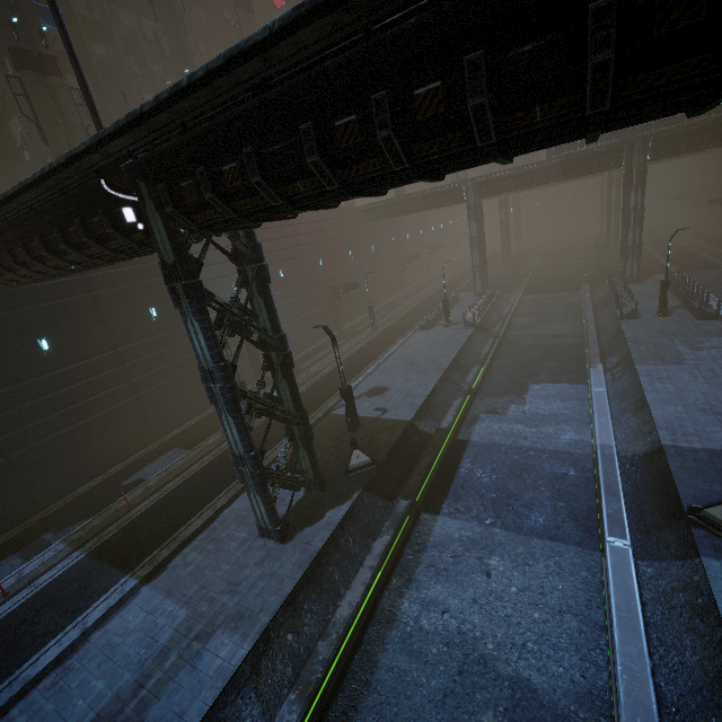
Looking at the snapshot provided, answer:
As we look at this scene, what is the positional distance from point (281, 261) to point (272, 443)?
18071 millimetres

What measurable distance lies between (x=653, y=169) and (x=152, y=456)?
97.7 meters

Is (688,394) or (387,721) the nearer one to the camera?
(387,721)

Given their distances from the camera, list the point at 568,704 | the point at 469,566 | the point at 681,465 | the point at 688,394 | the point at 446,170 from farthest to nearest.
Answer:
1. the point at 688,394
2. the point at 681,465
3. the point at 469,566
4. the point at 568,704
5. the point at 446,170

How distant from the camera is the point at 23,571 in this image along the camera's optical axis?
44.7 ft

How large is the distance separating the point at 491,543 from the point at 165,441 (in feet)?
61.5

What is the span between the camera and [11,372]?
16375mm

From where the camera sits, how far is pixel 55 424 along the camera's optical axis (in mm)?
17609

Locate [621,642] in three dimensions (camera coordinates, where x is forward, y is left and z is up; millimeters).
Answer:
(8219, -5920, -6408)

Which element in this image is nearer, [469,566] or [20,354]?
[469,566]

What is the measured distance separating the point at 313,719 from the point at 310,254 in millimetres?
32708

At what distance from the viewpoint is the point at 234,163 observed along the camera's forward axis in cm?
692

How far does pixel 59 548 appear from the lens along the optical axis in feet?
47.4

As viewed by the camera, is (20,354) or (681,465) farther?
(20,354)

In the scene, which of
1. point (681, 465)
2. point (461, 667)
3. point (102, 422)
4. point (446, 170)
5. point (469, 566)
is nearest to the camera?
point (446, 170)

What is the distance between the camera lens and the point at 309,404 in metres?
22.6

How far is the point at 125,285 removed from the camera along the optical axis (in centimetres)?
2039

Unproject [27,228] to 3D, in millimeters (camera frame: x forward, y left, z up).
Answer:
(11156, 10302, 4096)

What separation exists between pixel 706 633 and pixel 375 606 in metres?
7.95

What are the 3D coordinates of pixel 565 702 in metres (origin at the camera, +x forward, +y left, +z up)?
(8.00, -4.54, -7.56)

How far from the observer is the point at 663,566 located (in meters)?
10.0

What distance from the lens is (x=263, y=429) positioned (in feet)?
67.8

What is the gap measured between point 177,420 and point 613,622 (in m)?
23.2
